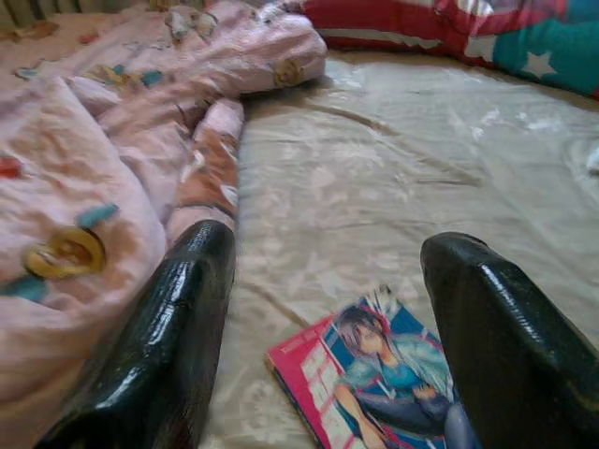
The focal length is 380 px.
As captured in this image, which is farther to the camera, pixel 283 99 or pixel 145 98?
pixel 283 99

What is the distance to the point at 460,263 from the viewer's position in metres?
0.081

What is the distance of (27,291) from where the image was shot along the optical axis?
331mm

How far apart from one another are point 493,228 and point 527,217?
0.061m

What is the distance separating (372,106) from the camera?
2.498 ft

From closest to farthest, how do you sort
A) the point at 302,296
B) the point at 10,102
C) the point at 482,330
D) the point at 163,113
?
the point at 482,330, the point at 302,296, the point at 163,113, the point at 10,102

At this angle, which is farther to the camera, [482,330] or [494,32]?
[494,32]

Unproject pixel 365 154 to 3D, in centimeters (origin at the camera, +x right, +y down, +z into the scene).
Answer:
(11.0, -11.5, 63.3)

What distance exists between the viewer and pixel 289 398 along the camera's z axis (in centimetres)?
31.7

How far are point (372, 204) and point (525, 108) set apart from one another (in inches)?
18.48

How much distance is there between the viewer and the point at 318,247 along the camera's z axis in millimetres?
468

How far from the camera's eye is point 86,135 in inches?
19.60

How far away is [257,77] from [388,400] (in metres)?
0.616

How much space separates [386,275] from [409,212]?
12.6cm

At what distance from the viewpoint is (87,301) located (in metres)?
0.305

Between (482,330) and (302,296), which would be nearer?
(482,330)

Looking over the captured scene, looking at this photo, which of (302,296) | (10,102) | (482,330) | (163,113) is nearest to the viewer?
(482,330)

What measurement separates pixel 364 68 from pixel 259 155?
1.453ft

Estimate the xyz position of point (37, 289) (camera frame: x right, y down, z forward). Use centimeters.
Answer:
(-23.2, 5.9, 33.2)

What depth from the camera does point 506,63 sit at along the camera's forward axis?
2.745 ft

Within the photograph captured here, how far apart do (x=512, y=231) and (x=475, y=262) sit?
1.591ft

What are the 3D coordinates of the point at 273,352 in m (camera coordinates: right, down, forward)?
(-0.024, 0.118, 0.346)

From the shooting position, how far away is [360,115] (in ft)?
2.398
